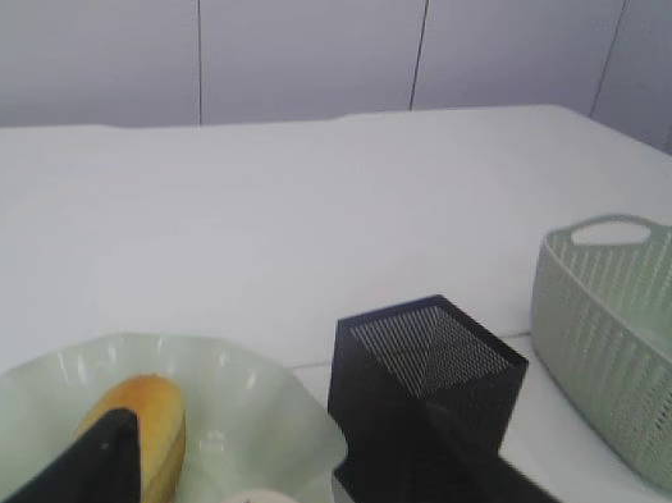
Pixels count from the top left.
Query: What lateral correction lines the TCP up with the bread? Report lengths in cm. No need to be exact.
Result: 7 centimetres left.
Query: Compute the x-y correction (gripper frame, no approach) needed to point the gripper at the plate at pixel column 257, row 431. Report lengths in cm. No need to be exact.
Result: It's 1 centimetre left and 15 centimetres down.
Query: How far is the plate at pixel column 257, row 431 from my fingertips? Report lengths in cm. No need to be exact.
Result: Around 27 centimetres to the plate.
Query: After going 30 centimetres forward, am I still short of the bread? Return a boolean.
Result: False
